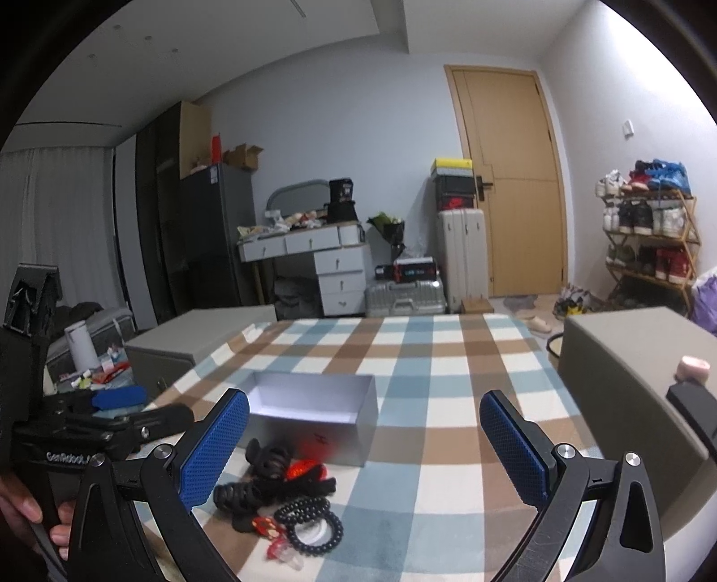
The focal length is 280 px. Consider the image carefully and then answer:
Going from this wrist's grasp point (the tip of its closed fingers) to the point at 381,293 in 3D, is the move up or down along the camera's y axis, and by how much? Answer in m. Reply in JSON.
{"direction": "up", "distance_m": 0.137}

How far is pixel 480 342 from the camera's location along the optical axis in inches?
20.50

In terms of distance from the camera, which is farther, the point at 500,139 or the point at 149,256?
the point at 149,256

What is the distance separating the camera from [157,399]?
392 mm

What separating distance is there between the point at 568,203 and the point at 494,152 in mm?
813

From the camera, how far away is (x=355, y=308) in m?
1.97

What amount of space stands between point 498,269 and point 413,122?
1439 mm

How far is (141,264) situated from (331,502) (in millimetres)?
3186

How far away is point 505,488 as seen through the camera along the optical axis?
20.1cm

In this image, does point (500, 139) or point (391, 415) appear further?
point (500, 139)

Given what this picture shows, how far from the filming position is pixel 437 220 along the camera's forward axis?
1914 millimetres

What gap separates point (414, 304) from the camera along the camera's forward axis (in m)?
1.62

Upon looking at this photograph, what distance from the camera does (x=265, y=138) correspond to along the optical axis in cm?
209.7

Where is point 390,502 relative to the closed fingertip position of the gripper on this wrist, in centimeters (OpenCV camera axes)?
(2.2, 14.5, 8.6)

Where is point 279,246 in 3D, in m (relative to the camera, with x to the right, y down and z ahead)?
(-0.629, -0.466, 1.896)

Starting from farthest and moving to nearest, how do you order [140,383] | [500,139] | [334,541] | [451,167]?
[500,139] > [451,167] > [140,383] > [334,541]

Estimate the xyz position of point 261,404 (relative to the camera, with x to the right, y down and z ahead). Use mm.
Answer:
(-161, 143, 385)

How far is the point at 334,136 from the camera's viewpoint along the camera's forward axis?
79.36 inches

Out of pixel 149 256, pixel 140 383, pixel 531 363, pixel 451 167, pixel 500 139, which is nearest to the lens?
pixel 531 363

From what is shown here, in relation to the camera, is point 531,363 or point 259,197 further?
point 259,197

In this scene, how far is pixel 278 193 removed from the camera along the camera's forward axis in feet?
7.16

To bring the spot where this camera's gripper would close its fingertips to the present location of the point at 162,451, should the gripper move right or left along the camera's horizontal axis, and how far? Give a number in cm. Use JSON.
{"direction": "left", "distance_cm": 6.5}

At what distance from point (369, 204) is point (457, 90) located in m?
1.35

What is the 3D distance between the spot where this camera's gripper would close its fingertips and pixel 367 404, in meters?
0.18

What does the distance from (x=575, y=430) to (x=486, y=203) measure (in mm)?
2173

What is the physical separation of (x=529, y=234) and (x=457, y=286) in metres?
0.98

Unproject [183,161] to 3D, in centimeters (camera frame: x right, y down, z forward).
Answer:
(-168.0, -137.4, 185.8)
